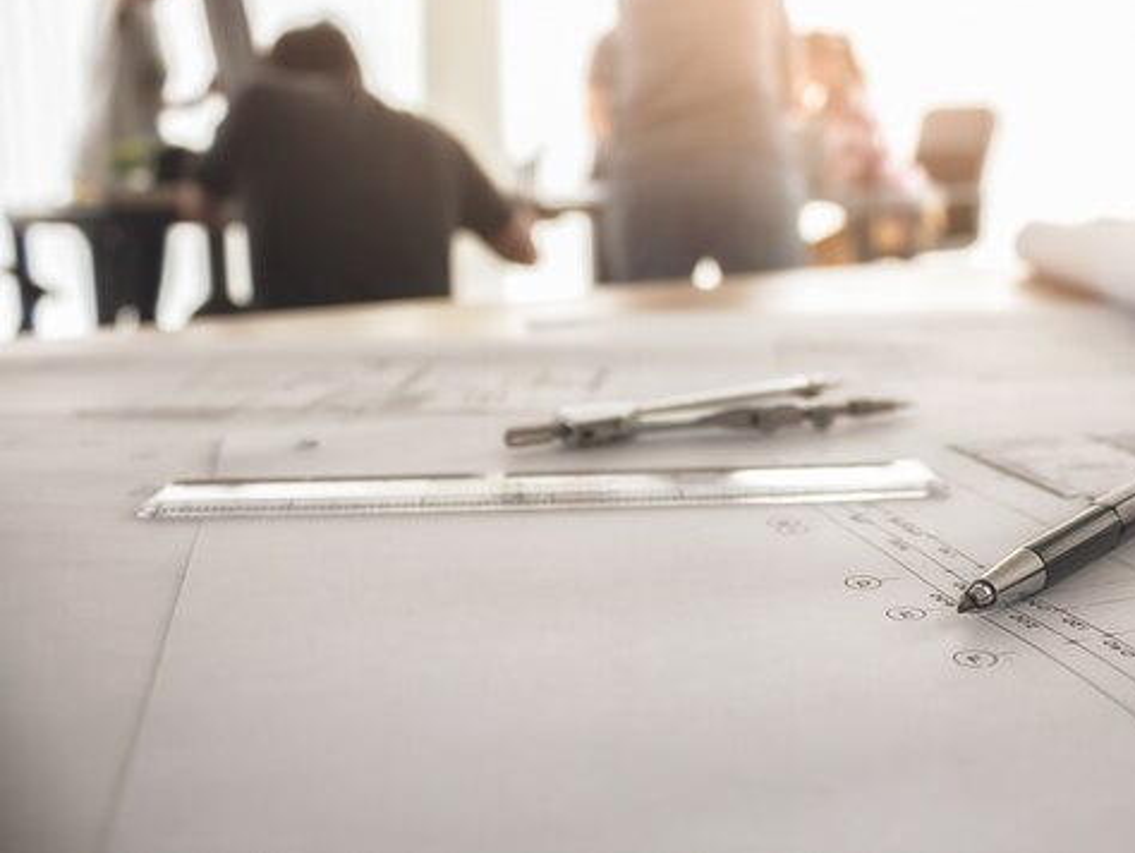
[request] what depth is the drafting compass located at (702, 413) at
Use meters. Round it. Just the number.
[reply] 0.75
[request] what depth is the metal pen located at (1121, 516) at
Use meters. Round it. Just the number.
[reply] 0.59
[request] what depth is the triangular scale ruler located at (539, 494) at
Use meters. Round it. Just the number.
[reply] 0.64
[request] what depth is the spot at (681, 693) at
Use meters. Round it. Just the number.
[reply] 0.50
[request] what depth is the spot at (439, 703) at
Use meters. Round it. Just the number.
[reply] 0.49
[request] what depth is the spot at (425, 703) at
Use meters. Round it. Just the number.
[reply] 0.49
